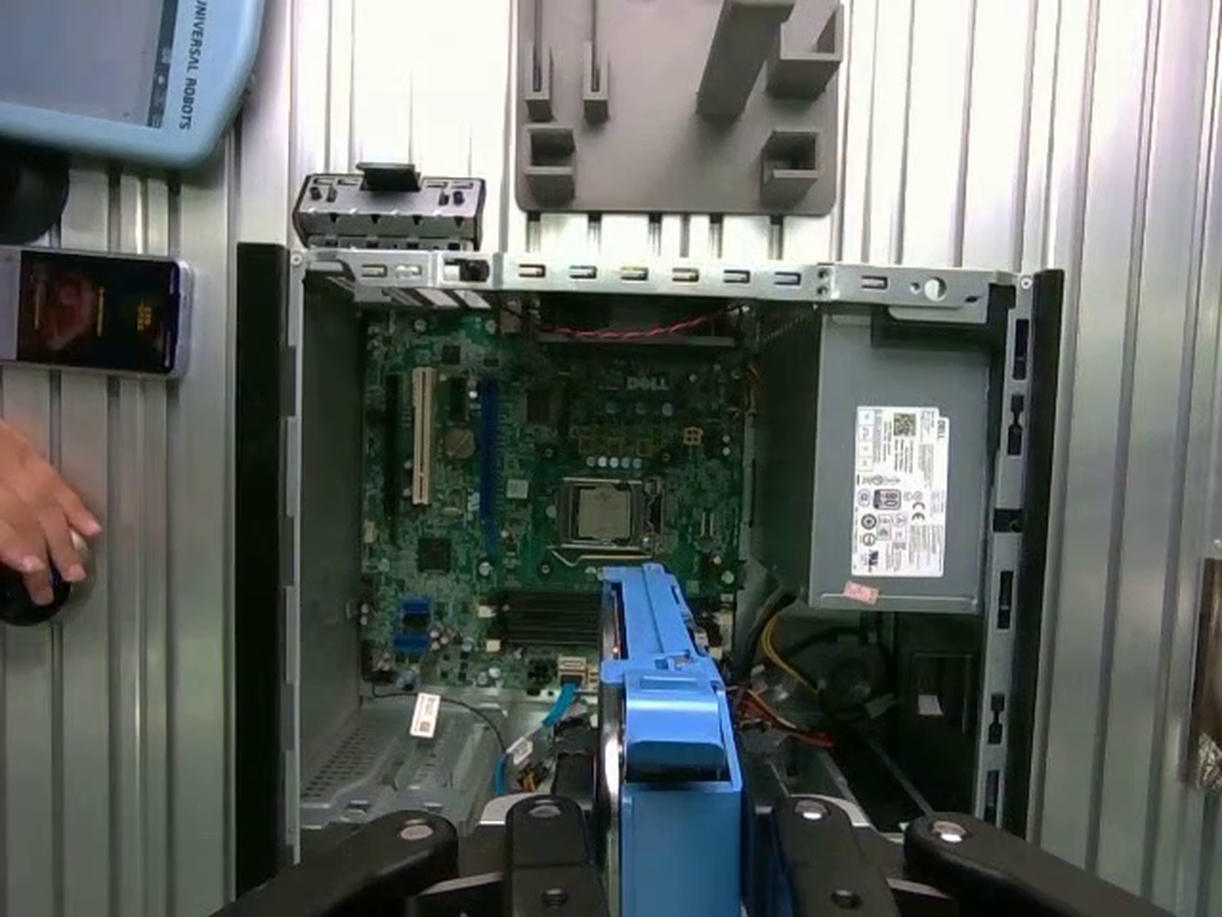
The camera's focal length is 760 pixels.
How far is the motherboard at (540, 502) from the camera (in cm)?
48.9
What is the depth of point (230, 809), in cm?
51.7
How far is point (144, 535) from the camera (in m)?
0.51
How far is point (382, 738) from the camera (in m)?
0.45
